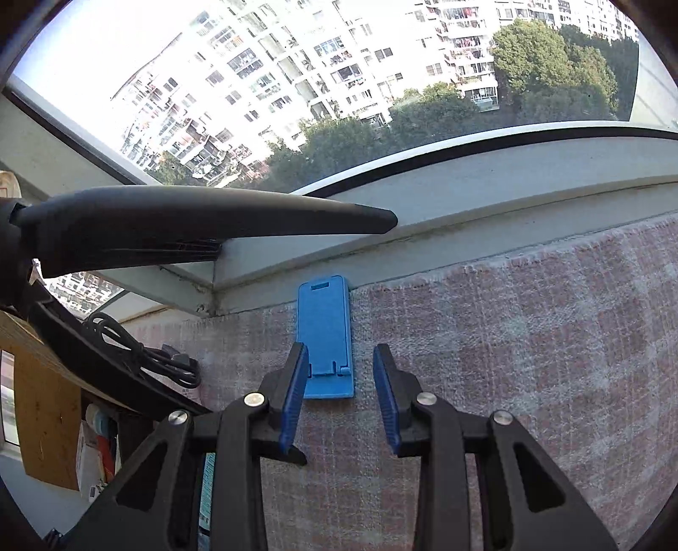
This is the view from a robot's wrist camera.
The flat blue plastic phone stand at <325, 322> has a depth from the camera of 6.2in.
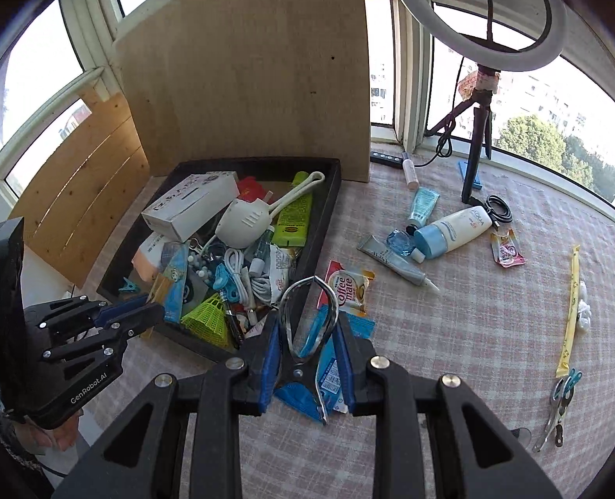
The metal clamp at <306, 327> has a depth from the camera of 10.4in.
